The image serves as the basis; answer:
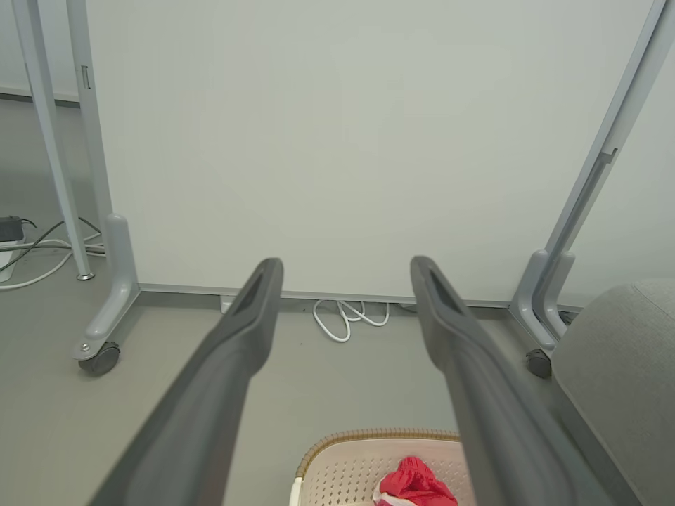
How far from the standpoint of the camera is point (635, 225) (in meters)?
0.789

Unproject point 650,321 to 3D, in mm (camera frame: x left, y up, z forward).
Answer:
(-463, -102, 470)

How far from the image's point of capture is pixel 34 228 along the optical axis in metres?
1.059

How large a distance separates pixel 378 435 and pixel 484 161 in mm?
549

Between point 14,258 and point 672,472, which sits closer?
point 672,472

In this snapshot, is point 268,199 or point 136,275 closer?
point 268,199

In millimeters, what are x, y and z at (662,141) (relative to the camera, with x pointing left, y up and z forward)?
(-713, 244, 680)

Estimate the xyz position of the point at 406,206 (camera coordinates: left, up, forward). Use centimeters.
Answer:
(-15.0, 10.1, 72.8)

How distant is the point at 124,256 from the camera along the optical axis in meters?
0.738

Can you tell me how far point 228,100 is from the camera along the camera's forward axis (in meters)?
0.603

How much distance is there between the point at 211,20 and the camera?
0.541 metres

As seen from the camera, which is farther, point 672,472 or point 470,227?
point 470,227

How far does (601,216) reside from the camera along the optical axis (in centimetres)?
77.4

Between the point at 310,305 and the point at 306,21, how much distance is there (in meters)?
0.631

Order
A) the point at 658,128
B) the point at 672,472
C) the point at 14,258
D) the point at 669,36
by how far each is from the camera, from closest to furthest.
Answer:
1. the point at 672,472
2. the point at 669,36
3. the point at 658,128
4. the point at 14,258

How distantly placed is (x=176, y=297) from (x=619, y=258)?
1.141 m

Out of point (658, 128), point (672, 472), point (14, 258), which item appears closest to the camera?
point (672, 472)

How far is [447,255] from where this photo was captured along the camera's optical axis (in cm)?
79.8

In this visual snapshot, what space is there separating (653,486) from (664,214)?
66.8 cm

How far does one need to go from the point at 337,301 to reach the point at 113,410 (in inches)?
20.23

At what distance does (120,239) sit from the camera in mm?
718

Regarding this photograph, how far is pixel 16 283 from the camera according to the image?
84.8 centimetres

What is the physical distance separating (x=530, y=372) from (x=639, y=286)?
342 millimetres
